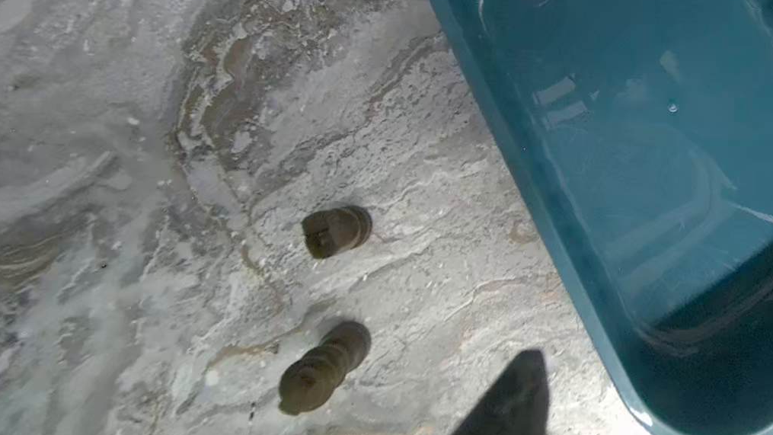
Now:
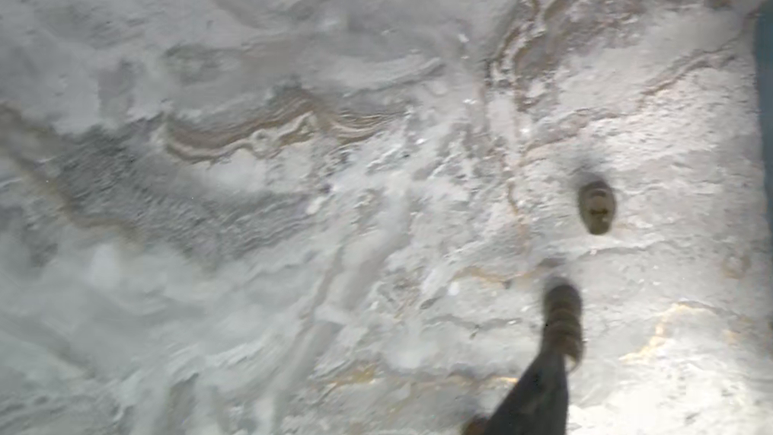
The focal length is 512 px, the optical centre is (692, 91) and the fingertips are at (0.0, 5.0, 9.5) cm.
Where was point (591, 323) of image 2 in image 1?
[386, 347]
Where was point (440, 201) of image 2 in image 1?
[163, 296]
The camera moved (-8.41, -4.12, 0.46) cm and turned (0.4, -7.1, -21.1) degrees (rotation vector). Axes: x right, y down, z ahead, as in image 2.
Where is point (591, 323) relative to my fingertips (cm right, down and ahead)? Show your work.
In image 1: (386, 347)
Lens distortion: small
Corrected for the turn = (386, 347) rotated by (-0.4, 7.1, 21.1) degrees = (399, 225)
Parallax in x = 399 − 591 = -192 px
Pixels from centre = 399 − 692 = -293 px
Depth = (focal length × move right − pixels from centre × move ahead) / parallax = (512 × (-8.41) − (-293) × 0.46) / (-192) = (-4305.92 − (-134.78)) / (-192) = -4171.14 / (-192) = 21.7 cm
Right of the camera ≈ -4.3 cm
Down from the camera ≈ 9.3 cm
From the fingertips = (right, down, depth) − fingertips = (-4.3, 9.3, 21.7) − (0.0, 5.0, 9.5) = (-4.3, 4.3, 12.2) cm
Between the fingers? no
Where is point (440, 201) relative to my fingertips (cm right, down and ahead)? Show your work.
In image 1: (163, 296)
Lens distortion: small
Corrected for the turn = (163, 296) rotated by (-0.4, 7.1, 21.1) degrees = (246, 106)
Parallax in x = 246 − 440 = -194 px
Pixels from centre = 246 − 692 = -446 px
Depth = (focal length × move right − pixels from centre × move ahead) / parallax = (512 × (-8.41) − (-446) × 0.46) / (-194) = (-4305.92 − (-205.16)) / (-194) = -4100.76 / (-194) = 21.1 cm
Right of the camera ≈ -10.4 cm
Down from the camera ≈ 4.3 cm
From the fingertips = (right, down, depth) − fingertips = (-10.4, 4.3, 21.1) − (0.0, 5.0, 9.5) = (-10.4, -0.7, 11.6) cm
Between the fingers? no
